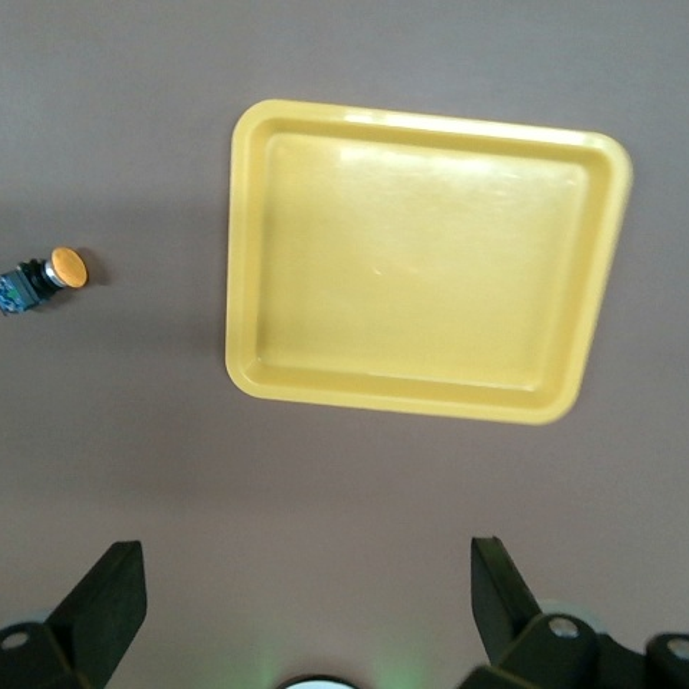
Query: Which way should I jog the tool to line it up with the yellow tray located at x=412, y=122, left or right?
Result: The answer is right.
Query: Am I supposed to move up or down in my camera frame to point at the yellow tray?
Result: Up from the camera's view.
Query: With 40 cm more along my pointing direction, would I still be short of the yellow tray?
Result: No.
